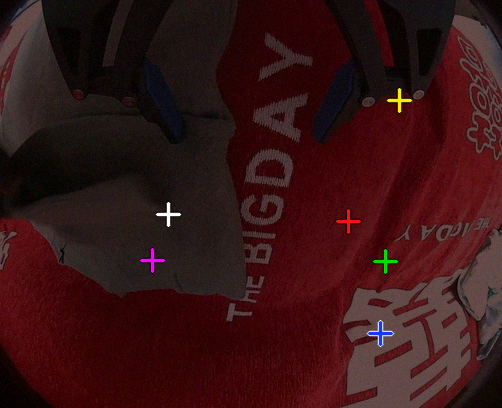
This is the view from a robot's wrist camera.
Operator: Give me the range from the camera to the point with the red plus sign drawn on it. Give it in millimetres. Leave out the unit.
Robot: 186
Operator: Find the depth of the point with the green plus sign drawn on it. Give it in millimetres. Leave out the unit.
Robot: 210
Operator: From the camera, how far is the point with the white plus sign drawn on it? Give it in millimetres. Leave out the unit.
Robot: 142
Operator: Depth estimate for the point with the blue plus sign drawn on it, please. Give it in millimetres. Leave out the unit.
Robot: 226
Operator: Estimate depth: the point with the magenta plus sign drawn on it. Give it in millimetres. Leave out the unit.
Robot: 160
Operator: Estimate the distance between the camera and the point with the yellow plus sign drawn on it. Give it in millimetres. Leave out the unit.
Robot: 126
